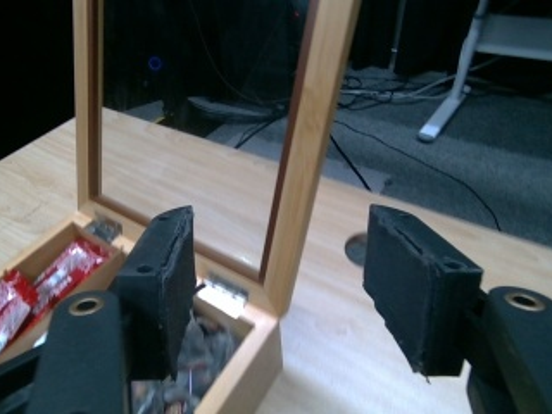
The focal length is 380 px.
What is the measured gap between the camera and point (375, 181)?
1.438 metres

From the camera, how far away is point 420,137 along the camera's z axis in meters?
1.602

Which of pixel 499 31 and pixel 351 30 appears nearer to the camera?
pixel 351 30

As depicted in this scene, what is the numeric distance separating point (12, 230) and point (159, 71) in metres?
0.308

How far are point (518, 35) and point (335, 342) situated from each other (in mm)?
1704

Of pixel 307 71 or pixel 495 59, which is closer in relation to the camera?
pixel 307 71

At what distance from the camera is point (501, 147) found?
1544mm

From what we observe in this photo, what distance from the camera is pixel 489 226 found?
1.252 metres

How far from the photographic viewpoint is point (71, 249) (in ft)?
1.096

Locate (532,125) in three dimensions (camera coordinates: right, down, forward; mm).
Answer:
(1068, -343, 1638)

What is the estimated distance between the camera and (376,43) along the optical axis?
2.024 m

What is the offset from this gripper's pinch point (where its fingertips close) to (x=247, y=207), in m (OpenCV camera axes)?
(-0.021, -0.006, 0.152)

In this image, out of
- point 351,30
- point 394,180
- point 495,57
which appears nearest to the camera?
point 351,30

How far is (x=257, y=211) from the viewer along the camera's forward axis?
0.855ft

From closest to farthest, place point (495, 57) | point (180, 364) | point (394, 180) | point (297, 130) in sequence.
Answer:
point (297, 130) → point (180, 364) → point (394, 180) → point (495, 57)

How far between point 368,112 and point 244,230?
5.419 feet

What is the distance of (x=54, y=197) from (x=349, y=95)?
65.91 inches

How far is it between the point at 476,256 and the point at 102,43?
1.279 feet

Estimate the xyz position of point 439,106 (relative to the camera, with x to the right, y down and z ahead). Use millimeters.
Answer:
(755, -470, 1797)

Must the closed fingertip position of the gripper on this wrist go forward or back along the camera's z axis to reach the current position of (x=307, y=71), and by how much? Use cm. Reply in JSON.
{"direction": "forward", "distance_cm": 9.3}

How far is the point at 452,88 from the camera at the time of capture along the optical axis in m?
1.767

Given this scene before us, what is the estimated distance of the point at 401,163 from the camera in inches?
59.52

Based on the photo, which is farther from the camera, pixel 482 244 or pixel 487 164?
pixel 487 164

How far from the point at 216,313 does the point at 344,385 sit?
0.117 metres

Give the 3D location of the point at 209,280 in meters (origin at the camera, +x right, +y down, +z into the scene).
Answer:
(-0.050, 0.055, 0.280)

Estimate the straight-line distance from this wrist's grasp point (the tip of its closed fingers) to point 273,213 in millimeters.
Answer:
126

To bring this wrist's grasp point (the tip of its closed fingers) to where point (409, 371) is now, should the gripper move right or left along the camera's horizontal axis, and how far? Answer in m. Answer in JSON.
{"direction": "right", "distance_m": 0.104}
